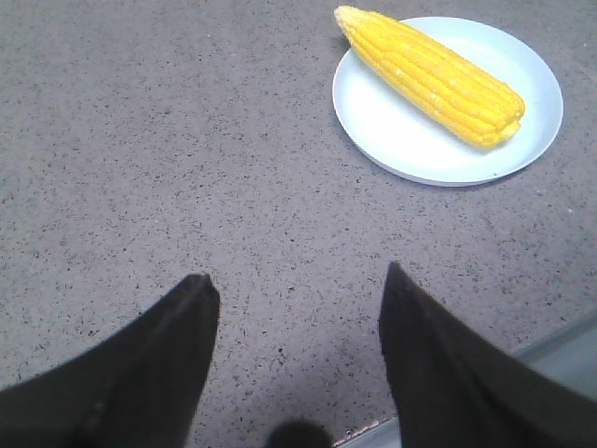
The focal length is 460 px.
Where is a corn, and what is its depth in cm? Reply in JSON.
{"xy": [478, 106], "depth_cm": 34.0}
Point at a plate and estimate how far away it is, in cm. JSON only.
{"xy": [393, 133], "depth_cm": 38.0}
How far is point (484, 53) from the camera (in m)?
0.42
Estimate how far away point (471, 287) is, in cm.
31.2
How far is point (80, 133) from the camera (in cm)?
40.1
